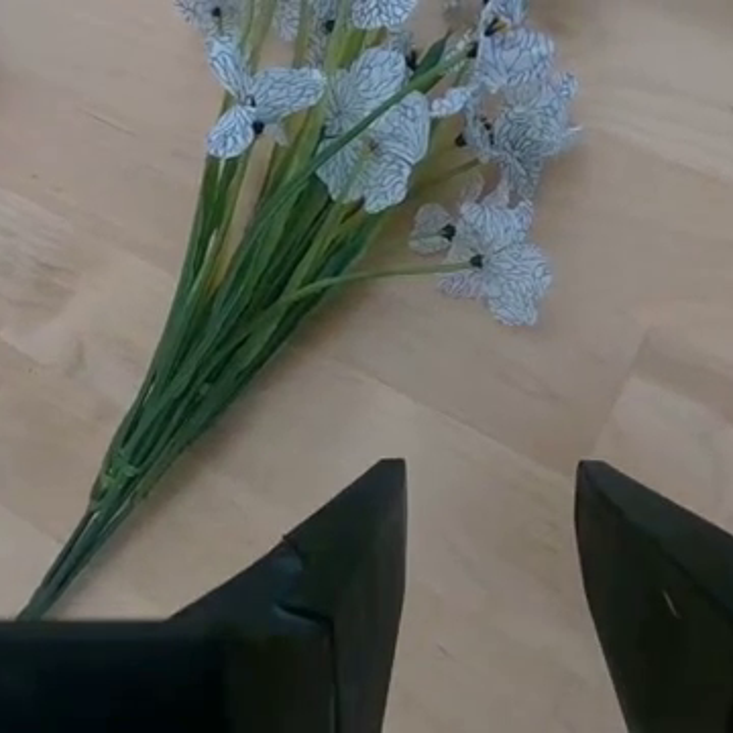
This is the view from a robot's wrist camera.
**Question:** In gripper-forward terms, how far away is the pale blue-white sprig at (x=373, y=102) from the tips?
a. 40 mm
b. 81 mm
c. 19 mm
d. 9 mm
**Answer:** b

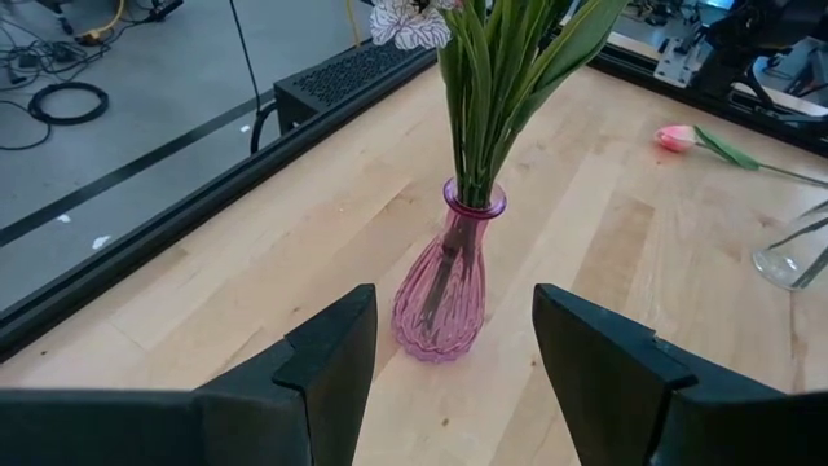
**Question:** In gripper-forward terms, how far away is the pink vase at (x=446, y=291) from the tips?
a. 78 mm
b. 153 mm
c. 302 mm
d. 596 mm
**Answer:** b

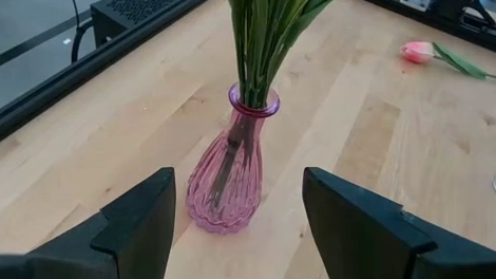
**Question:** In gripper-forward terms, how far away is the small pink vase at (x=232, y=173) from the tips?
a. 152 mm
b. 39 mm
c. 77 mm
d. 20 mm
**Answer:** a

